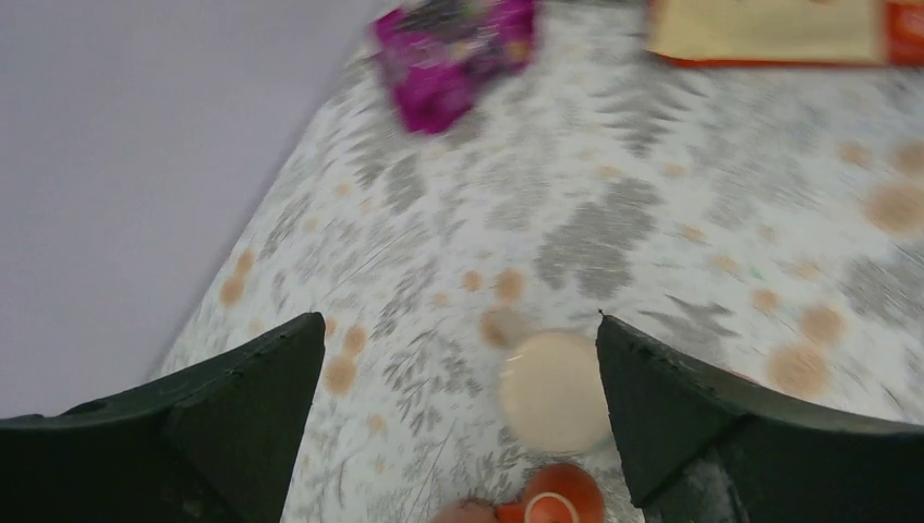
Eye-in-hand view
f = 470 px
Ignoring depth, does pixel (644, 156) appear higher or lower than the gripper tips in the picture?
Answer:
Higher.
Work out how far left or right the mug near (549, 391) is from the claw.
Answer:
5.2 cm right.
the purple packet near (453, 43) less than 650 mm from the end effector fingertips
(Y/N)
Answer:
Y.
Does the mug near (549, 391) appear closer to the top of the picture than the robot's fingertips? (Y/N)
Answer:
N.
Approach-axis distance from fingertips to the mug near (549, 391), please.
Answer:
3.9 cm.
